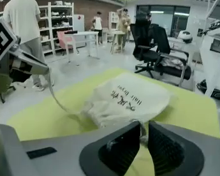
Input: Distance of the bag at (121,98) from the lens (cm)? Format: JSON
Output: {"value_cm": 33.4}
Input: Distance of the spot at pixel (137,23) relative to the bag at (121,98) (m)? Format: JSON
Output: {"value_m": 1.695}
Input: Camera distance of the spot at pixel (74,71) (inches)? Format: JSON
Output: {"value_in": 90.6}
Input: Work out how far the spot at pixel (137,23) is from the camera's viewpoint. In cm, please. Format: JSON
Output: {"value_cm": 146.3}
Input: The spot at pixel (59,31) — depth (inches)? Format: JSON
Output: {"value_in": 133.0}
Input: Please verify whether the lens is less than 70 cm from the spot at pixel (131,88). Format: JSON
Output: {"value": true}
